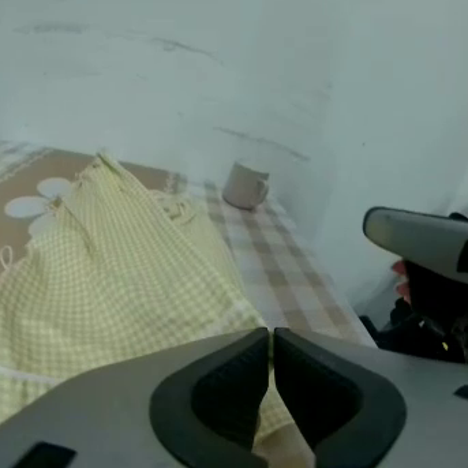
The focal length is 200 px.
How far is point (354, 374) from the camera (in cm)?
6.0
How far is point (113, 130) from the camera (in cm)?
37.7
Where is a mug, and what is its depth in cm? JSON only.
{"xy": [244, 184], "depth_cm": 41.5}
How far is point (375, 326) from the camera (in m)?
1.27
